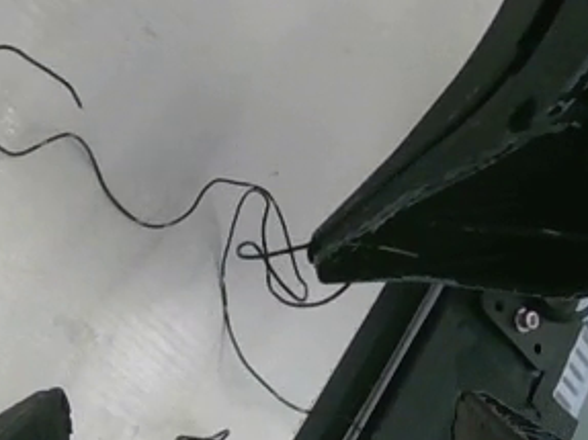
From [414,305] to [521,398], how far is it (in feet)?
0.302

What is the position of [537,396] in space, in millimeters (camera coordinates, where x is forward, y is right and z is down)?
(462, 142, 102)

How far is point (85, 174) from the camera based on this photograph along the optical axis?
32.9 centimetres

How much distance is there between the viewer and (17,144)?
31.4 centimetres

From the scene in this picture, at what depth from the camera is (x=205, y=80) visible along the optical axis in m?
0.367

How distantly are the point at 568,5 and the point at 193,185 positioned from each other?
0.663 ft

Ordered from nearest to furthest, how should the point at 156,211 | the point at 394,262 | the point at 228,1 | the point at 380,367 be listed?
the point at 394,262
the point at 156,211
the point at 228,1
the point at 380,367

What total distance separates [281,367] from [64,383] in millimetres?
104

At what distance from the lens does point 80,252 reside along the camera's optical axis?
323mm

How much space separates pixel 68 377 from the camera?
313 mm

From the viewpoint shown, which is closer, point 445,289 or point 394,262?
point 394,262

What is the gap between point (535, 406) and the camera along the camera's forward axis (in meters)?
0.460

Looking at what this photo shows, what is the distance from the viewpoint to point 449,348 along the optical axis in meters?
0.430

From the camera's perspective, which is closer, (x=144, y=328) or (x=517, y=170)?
(x=517, y=170)

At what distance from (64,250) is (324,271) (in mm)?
127

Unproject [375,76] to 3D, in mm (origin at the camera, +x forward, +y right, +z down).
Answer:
(425, 42, -72)

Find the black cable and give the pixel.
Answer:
[148, 226]

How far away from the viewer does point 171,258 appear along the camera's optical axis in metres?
0.346
